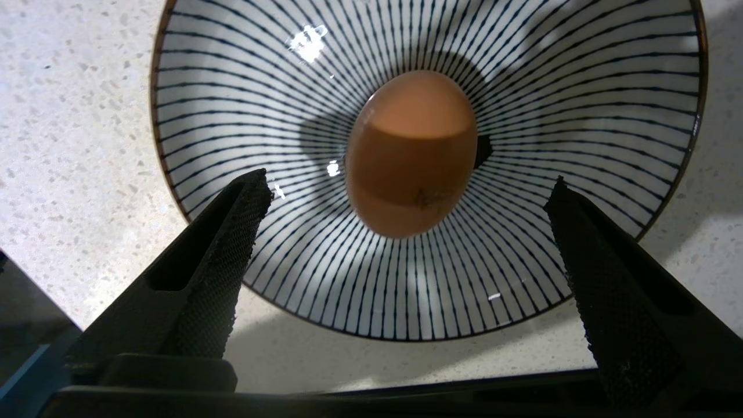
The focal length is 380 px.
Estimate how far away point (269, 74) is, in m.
0.14
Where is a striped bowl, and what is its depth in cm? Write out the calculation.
Pixel: (231, 75)
Edges: (164, 170), (681, 170)
Span in pixels = 681 - 164 = 517 px
Real span ≈ 18.5 cm
Depth = focal length · real span / span in pixels = 380 · 18.5 / 517 = 13.6 cm
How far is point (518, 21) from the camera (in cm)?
12.6
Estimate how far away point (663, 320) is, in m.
0.07
